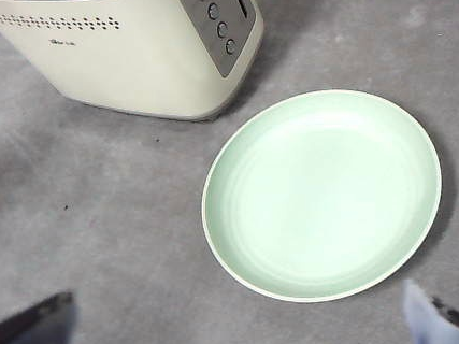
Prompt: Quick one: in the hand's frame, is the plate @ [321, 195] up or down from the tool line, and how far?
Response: Down by 2.6 in.

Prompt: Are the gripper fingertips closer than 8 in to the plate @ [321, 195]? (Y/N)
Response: N.

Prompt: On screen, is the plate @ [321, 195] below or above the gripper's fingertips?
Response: Above.

